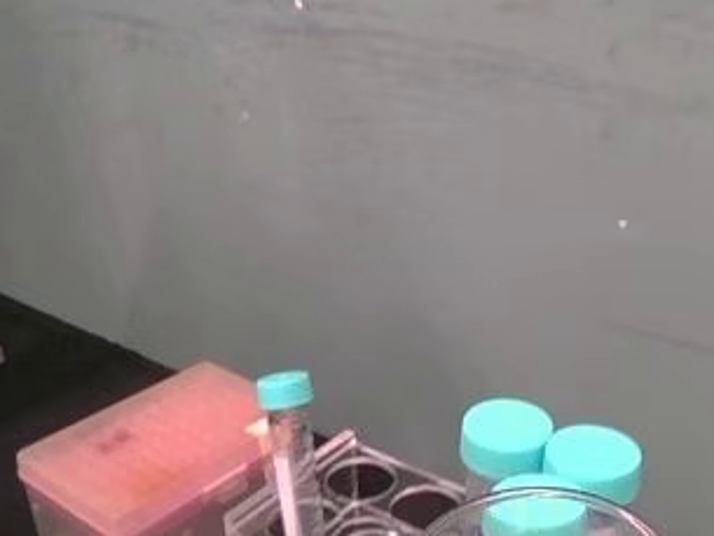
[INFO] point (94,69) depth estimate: 1.065 metres
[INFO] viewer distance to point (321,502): 0.389 metres
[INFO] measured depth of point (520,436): 0.329 metres
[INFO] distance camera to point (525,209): 0.750 metres
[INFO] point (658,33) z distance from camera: 0.625 metres
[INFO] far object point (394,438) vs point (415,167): point (394,438)
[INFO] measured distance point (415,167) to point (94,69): 0.445 metres
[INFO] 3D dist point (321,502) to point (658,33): 0.418 metres
